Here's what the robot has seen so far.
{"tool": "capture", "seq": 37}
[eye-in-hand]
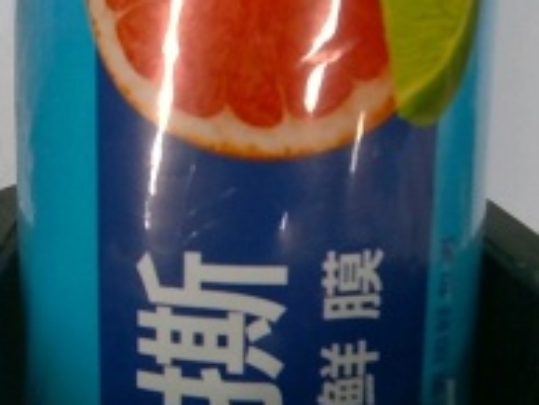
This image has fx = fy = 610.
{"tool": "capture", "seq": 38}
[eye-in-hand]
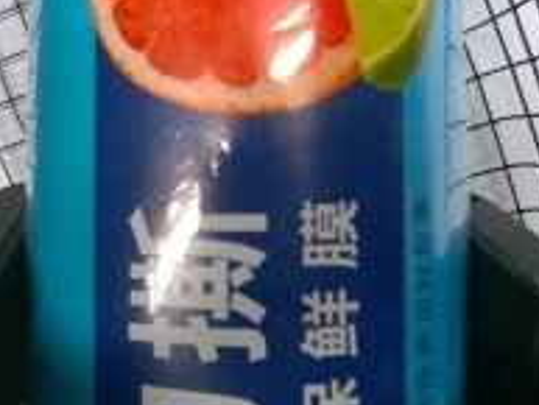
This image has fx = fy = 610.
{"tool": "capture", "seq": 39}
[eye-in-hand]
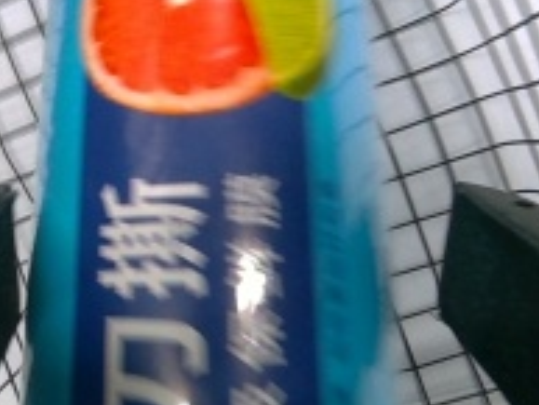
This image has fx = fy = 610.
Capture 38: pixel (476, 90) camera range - 18.5 cm.
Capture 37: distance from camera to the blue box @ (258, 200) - 5.5 cm.
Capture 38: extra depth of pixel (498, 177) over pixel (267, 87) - 13.2 cm.
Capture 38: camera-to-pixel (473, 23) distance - 18.2 cm.
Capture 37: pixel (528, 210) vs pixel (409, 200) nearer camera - Pixel (409, 200).
